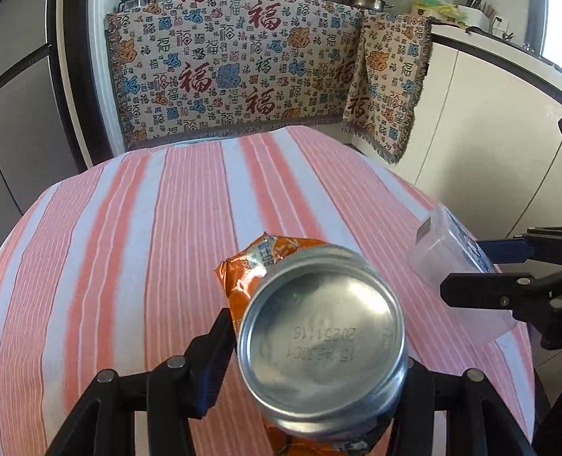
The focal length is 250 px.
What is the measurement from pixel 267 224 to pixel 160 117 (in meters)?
0.754

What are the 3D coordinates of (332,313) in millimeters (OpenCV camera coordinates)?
(15, 25, 69)

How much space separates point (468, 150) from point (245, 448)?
79.7 cm

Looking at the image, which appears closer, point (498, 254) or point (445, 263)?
point (445, 263)

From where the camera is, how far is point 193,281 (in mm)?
180

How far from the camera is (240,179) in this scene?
271mm

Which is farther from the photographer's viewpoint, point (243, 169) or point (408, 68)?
point (408, 68)

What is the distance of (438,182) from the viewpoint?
2.270ft

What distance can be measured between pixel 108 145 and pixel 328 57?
83.0 centimetres

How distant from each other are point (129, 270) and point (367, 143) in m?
1.015

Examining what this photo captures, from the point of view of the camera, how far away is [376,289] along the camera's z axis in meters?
0.065

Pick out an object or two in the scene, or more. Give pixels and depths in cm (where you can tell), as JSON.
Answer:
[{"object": "orange wrapper", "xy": [252, 258]}, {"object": "can", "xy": [320, 348], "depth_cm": 6.8}, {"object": "striped table", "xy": [130, 250], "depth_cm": 19.7}, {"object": "patterned blanket", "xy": [233, 70], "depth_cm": 71.1}]

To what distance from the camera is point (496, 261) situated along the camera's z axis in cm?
14.0

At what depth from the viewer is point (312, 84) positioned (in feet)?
2.746

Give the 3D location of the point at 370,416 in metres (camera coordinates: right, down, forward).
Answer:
(0.026, 0.055, 0.054)

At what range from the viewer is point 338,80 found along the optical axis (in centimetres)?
84.9

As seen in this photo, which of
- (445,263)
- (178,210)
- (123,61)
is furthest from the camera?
(123,61)

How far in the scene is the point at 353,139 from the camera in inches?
41.98
